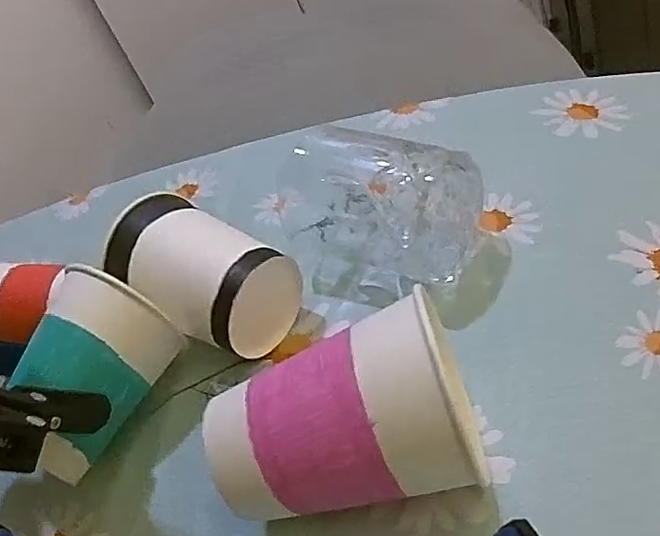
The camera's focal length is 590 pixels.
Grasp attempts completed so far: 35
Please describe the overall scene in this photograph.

Several cups decorated with coloured bands lie on their sides on a table, alongside a clear, see-through container. The table is covered with a pale blue-green cloth printed with white and orange daisies. Part of a dark gripper is visible at the left edge.

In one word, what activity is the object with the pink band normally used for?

Drinking

Next: the daisy tablecloth @ [590, 423] or the spot @ [379, 21], which is closer to the camera?

daisy tablecloth

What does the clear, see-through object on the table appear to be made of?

It appears to be made of transparent plastic.

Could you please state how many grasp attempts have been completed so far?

A total of 35 grasp attempts have been completed so far.

